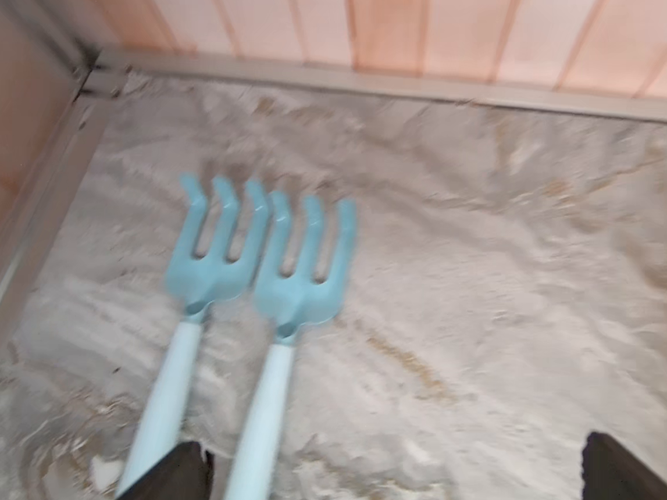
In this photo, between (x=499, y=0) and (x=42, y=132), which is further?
(x=42, y=132)

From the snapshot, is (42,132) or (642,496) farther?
(42,132)

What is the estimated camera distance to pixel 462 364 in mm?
263

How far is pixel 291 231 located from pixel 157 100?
0.581 feet

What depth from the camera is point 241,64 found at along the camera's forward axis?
0.371 metres

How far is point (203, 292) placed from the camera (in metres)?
0.304

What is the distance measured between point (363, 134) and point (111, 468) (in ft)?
0.930

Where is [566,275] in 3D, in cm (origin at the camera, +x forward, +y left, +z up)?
(26.8, -17.4, -1.8)

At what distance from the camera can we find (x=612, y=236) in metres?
0.271

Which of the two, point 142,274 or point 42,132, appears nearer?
point 142,274

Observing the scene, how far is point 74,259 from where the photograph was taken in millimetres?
340

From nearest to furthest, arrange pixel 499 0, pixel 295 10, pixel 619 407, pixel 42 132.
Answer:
pixel 619 407 → pixel 499 0 → pixel 295 10 → pixel 42 132

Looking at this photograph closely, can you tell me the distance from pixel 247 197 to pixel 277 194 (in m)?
0.029

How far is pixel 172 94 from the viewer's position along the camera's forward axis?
0.374 m

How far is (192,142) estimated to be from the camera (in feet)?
1.172

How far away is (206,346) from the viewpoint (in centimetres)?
30.0

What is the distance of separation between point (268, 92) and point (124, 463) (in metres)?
0.283

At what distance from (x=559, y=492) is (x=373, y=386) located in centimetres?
13.1

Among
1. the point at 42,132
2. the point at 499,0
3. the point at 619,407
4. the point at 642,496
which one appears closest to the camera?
the point at 642,496

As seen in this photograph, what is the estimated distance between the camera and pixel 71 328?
0.322 metres

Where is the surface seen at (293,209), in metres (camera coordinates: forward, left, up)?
(0.322, 0.030, 0.031)

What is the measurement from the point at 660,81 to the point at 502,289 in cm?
24.3

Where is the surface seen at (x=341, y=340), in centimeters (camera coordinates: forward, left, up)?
(28.3, -0.8, -6.0)
